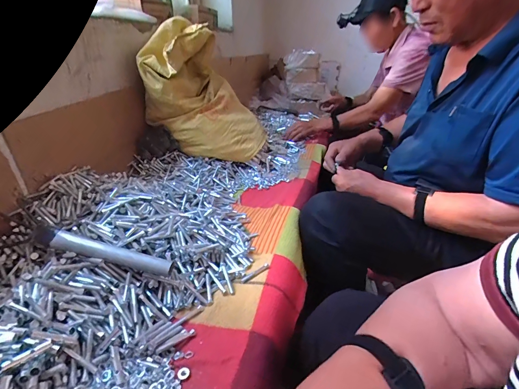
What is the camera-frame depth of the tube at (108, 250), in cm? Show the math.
Edge pixels: (32, 233), (172, 270)
True size across the view ~ 21.9 cm
Size in the image = sqrt((172 - 32)**2 + (270 - 233)**2) = 145 px
Focal length ~ 300 px
Depth = focal length * true size / size in the image = 300 * 21.9 / 145 = 45.3 cm
